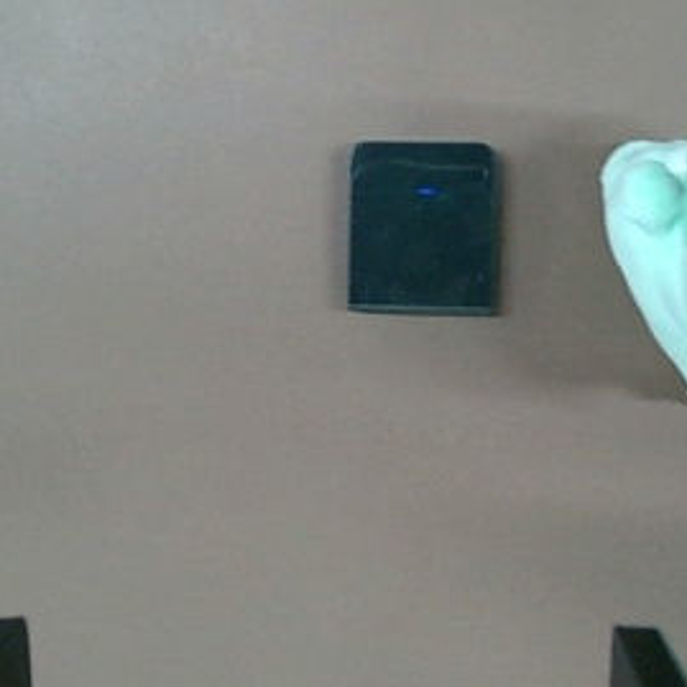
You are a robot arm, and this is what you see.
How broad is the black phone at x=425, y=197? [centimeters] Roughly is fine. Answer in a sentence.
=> The real width of the black phone at x=425, y=197 is roughly 7 cm.
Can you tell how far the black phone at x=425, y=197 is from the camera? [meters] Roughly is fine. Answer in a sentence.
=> From where the picture was taken, the black phone at x=425, y=197 is about 0.48 m away.
